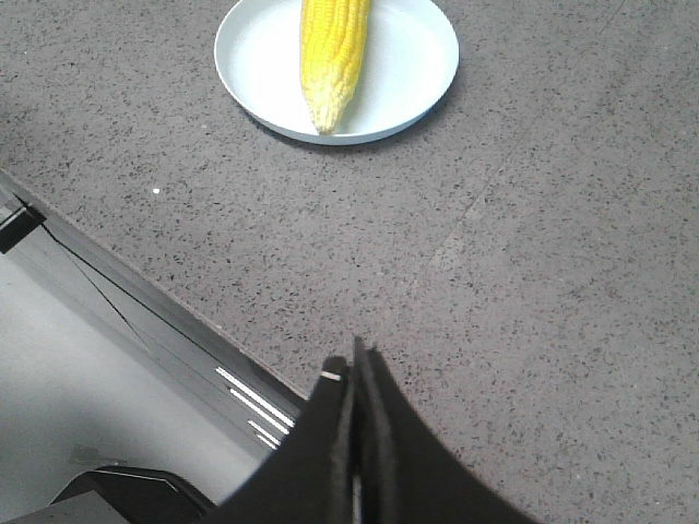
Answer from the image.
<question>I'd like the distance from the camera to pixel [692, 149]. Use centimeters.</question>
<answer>Estimated at 39.0 centimeters.</answer>
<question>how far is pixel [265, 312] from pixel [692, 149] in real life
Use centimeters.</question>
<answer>Around 32.4 centimeters.</answer>
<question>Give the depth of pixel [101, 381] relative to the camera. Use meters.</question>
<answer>It's roughly 1.167 meters from the lens.</answer>
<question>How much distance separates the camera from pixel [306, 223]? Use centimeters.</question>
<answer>I'd say 35.1 centimeters.</answer>
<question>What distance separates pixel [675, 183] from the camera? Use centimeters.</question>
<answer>Its depth is about 37.4 centimeters.</answer>
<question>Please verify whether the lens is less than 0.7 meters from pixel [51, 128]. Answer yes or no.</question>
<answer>yes</answer>
